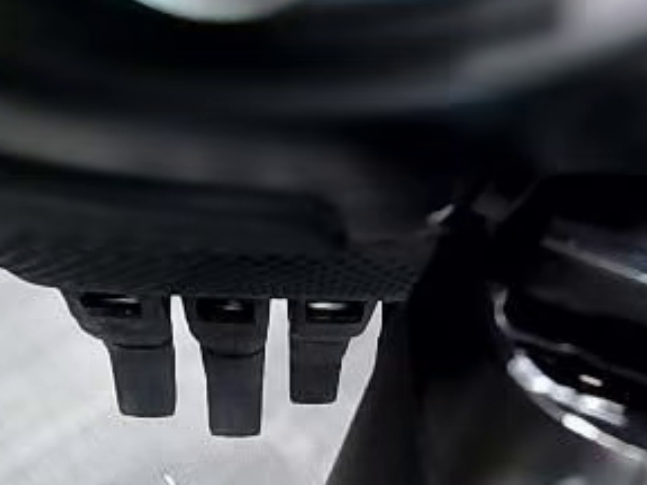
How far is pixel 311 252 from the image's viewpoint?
75 mm

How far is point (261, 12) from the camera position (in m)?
0.050

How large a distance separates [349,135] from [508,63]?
0.013 meters

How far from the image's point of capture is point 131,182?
6.0 cm

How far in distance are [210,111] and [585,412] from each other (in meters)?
0.039

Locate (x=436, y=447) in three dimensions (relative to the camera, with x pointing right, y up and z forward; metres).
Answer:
(0.010, -0.018, 0.059)

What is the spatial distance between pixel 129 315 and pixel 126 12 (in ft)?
0.294

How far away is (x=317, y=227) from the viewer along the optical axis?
0.222 ft

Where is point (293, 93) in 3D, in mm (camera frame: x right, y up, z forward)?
(-2, 10, 53)

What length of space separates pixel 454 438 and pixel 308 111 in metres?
0.030

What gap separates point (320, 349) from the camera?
0.146 m

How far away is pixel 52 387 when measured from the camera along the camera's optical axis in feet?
2.028

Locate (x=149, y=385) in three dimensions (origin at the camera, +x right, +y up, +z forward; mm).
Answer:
(-45, -37, 174)

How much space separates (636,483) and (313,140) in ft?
0.126

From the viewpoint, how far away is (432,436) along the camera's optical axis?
6.0 centimetres

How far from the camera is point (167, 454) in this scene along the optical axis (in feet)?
2.092

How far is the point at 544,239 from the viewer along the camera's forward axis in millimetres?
65
